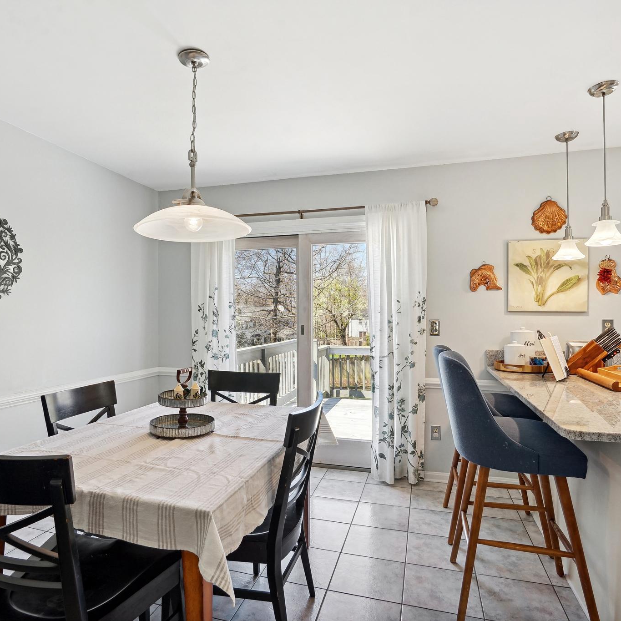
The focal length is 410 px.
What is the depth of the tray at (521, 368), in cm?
284.6
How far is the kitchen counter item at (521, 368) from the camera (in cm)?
284.6
